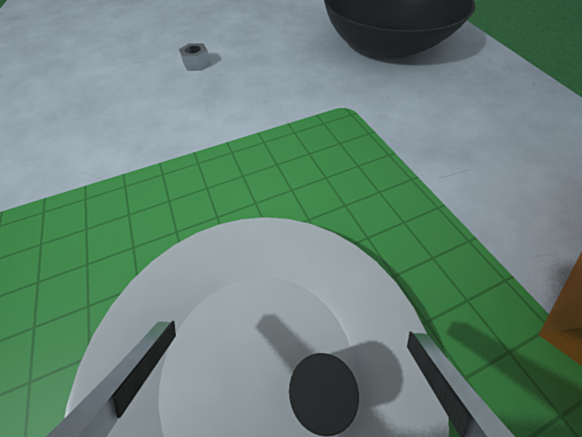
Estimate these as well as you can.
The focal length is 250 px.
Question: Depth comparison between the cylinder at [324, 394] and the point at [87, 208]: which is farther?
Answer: The point at [87, 208].

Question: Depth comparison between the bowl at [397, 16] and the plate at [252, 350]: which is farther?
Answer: The bowl.

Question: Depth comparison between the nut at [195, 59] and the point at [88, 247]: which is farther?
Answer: The nut at [195, 59].

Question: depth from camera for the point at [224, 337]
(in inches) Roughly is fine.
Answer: About 6in.

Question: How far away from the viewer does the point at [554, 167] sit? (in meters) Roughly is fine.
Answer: About 0.23m.

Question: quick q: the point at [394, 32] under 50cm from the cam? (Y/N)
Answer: Y.

